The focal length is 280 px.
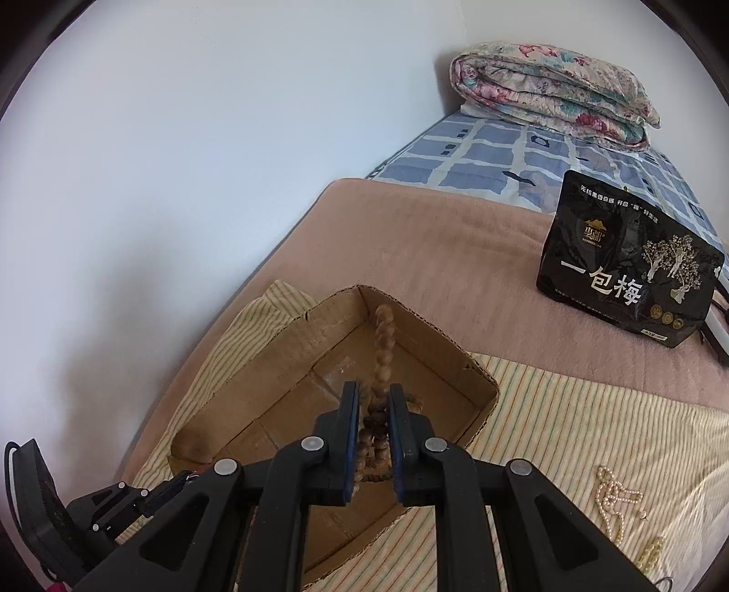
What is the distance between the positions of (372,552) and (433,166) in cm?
65.7

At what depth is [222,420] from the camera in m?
0.235

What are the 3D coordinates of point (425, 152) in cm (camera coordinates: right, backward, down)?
(14.6, -60.4, -41.1)

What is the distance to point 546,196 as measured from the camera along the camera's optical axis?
406mm

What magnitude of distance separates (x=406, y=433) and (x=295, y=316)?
0.907ft

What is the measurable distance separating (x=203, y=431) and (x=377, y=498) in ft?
0.573

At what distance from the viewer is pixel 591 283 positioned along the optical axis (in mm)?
231

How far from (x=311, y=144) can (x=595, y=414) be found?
1.846 feet

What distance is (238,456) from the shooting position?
24.2cm

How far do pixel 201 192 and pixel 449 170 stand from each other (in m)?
0.475

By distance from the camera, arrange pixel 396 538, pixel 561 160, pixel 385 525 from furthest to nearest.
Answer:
pixel 561 160 > pixel 396 538 > pixel 385 525

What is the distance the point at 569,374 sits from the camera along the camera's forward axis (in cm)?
22.7

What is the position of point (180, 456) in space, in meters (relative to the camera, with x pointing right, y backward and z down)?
(-0.183, -0.205, 0.136)

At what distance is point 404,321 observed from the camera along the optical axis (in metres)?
0.247

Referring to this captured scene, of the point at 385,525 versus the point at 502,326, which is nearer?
the point at 385,525

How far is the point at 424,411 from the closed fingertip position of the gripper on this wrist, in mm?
129

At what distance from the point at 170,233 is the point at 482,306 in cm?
39.5

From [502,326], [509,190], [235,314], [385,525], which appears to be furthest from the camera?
[509,190]

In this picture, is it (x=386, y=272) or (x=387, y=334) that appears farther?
(x=386, y=272)

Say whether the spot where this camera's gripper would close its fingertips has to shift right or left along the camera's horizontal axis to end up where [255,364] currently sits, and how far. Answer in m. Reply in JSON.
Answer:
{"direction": "left", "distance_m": 0.102}

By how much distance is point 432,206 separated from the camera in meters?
0.416

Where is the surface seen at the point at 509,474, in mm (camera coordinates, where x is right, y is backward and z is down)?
(39, -60, 43)

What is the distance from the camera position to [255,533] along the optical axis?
0.136 feet

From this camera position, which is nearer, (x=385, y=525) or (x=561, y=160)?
(x=385, y=525)

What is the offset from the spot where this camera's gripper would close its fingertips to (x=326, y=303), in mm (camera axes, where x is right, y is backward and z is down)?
(-39, -128, -49)

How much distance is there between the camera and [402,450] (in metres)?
0.074

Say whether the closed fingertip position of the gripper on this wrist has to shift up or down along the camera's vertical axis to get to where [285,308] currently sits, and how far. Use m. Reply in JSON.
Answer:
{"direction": "up", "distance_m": 0.047}
